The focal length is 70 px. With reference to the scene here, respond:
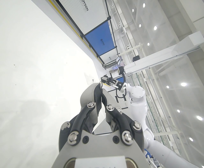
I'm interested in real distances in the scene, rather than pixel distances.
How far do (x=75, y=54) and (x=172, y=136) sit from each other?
599.1 cm

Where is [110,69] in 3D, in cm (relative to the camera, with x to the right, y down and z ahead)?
(60.7, -91.7, 397.2)

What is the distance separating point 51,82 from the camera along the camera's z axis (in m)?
0.241

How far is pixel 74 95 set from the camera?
327 millimetres

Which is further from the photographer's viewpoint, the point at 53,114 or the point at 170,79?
the point at 170,79

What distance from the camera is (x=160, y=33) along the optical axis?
9.032 ft

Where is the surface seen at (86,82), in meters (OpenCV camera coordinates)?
(-0.090, -0.021, 0.484)

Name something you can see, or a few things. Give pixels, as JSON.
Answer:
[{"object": "thin black zip tie", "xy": [101, 82]}]

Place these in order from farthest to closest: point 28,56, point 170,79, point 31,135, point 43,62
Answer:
point 170,79
point 43,62
point 28,56
point 31,135

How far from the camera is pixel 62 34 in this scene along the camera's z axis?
38.7cm

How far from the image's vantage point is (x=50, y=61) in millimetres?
264

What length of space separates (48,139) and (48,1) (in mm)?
2104

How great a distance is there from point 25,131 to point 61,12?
2.216 meters

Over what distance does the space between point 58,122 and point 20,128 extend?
0.090 m

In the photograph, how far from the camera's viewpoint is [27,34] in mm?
213

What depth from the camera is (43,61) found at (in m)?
0.236

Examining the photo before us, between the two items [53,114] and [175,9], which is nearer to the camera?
[53,114]

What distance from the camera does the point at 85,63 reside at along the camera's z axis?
0.554 meters
